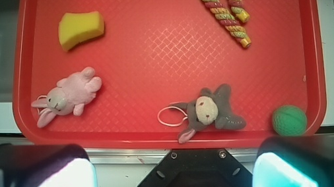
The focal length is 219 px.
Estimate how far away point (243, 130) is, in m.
0.303
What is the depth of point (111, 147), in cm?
29.2
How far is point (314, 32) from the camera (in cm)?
30.1
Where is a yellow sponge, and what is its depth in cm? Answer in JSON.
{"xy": [79, 30], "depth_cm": 30.3}
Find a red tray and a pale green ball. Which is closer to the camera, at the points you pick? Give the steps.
Red tray: pixel (165, 51), depth ~ 31.9 cm
Pale green ball: pixel (290, 120), depth ~ 27.6 cm
Comparison: 27.6 < 31.9
Answer: pale green ball
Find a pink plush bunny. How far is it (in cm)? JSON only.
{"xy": [67, 96], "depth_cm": 29.1}
